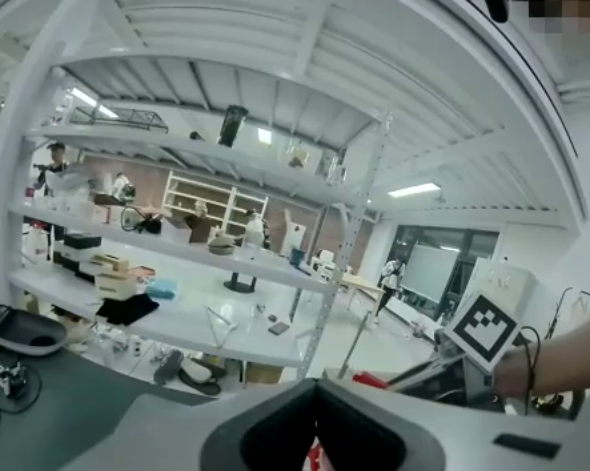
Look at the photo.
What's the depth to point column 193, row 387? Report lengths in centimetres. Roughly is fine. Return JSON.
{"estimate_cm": 91}

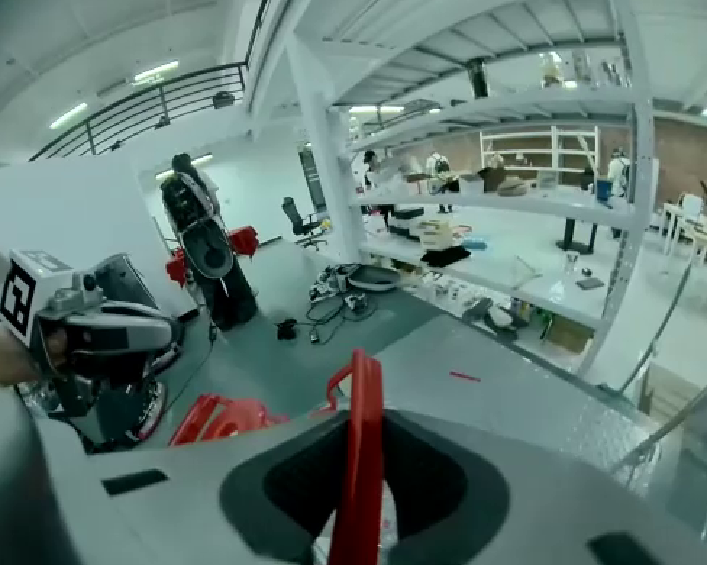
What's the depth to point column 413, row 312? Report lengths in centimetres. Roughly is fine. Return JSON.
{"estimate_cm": 146}

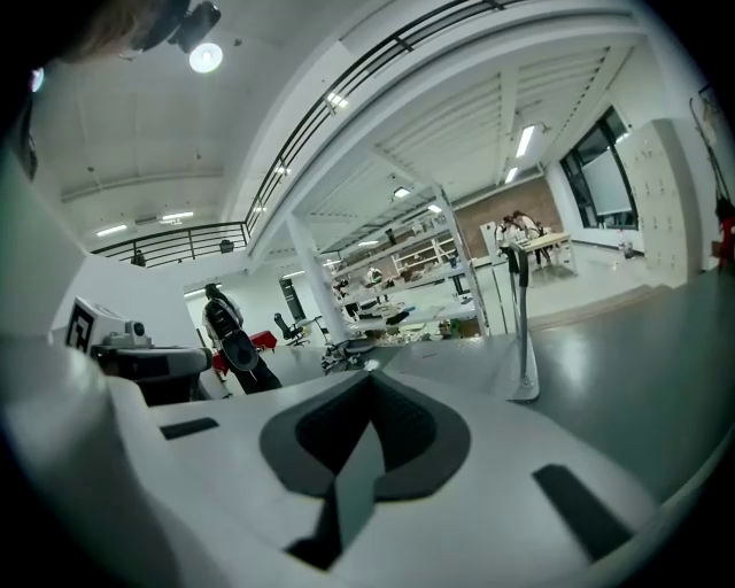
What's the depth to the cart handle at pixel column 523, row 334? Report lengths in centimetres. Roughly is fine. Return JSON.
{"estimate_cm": 59}

